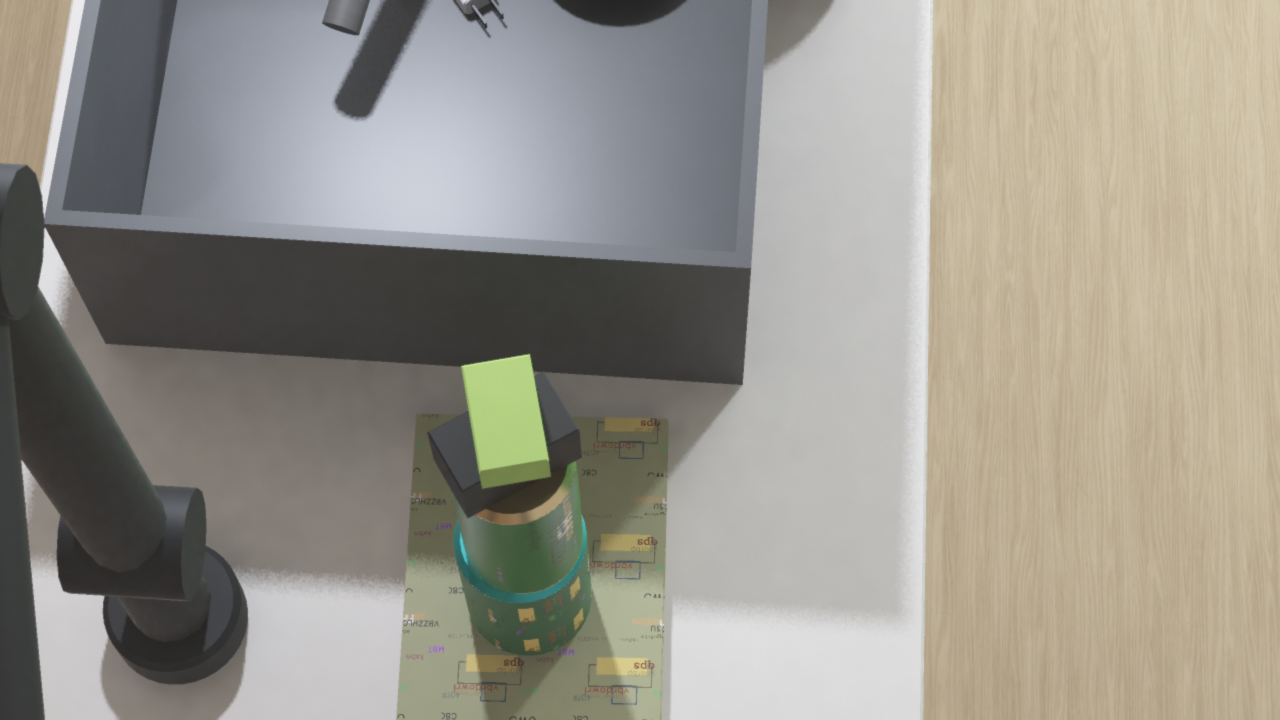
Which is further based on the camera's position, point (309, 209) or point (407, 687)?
point (309, 209)

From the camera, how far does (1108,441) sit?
2.393 metres

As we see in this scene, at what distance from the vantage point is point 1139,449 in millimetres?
2390

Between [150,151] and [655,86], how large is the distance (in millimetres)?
330

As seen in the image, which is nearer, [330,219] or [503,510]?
[503,510]

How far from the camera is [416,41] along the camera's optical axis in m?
1.644

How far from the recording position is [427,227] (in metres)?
1.590

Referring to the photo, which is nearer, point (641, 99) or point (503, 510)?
point (503, 510)

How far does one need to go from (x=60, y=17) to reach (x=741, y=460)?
131.9 cm

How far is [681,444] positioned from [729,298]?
137mm

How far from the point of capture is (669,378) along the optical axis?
60.92 inches

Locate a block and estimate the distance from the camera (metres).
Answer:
(506, 421), 1.208 metres

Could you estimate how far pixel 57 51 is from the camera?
2574 millimetres

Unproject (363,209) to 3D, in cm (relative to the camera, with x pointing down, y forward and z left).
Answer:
(-9.6, 159.6, 17.7)

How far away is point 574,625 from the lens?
1.450 metres

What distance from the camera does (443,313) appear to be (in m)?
1.481

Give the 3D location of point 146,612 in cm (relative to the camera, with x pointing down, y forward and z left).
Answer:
(14.1, 139.8, 27.6)

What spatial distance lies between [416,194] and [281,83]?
12.3 cm
